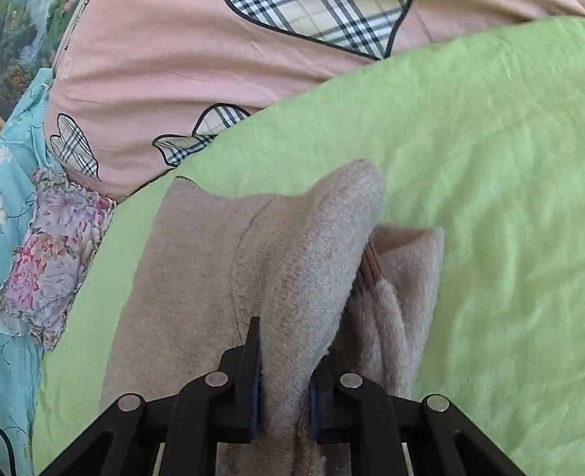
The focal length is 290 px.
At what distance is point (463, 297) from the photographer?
0.132 metres

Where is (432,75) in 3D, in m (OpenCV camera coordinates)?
(0.133, -0.154, 0.214)

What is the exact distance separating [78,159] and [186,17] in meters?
0.456

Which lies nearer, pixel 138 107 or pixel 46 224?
pixel 138 107

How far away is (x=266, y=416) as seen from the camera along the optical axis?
0.076m

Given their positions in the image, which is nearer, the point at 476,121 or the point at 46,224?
the point at 476,121

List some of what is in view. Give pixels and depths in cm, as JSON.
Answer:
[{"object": "green bed sheet", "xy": [517, 177], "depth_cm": 13.6}, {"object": "pink quilt", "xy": [238, 60], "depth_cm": 29.6}]

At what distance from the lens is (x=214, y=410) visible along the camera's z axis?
6.7cm

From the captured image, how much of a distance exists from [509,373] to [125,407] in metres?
0.153

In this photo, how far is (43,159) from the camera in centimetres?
51.8

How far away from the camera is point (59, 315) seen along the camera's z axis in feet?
1.688

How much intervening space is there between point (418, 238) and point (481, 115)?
120 millimetres

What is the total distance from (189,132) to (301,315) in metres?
0.400

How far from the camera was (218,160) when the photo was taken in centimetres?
36.8

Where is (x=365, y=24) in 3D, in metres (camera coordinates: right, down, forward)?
(0.080, -0.228, 0.235)

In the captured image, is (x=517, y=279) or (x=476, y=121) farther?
(x=476, y=121)

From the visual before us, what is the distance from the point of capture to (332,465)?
0.073m

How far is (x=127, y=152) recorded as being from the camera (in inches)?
17.91
